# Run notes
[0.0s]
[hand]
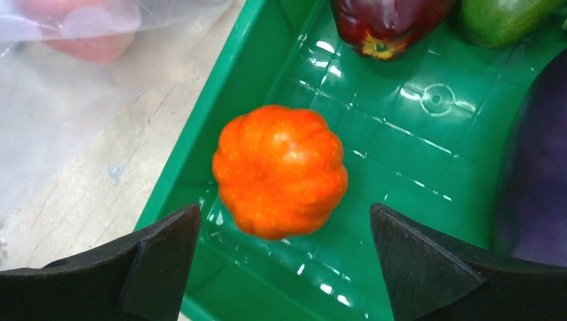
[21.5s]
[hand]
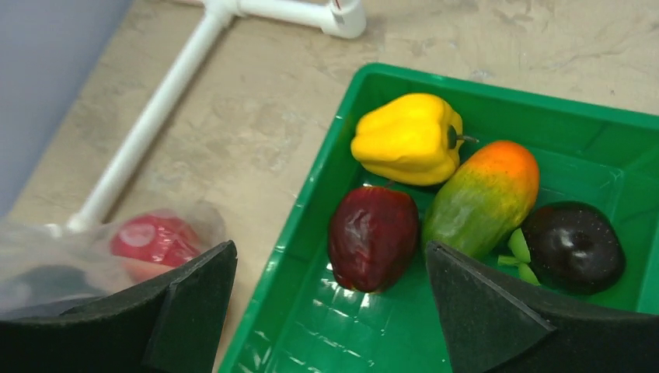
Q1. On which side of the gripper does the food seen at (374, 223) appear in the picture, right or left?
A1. Right

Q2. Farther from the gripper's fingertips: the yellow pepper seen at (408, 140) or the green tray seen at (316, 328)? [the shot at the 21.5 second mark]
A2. The green tray

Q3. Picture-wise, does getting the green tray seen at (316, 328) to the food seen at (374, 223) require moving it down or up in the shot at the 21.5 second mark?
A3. Up

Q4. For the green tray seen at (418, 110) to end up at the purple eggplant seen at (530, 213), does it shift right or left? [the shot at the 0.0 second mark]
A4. Right

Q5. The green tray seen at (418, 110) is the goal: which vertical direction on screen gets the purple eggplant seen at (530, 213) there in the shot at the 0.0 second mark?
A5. Up

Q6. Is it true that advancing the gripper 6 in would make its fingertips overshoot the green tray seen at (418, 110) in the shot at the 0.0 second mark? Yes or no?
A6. Yes

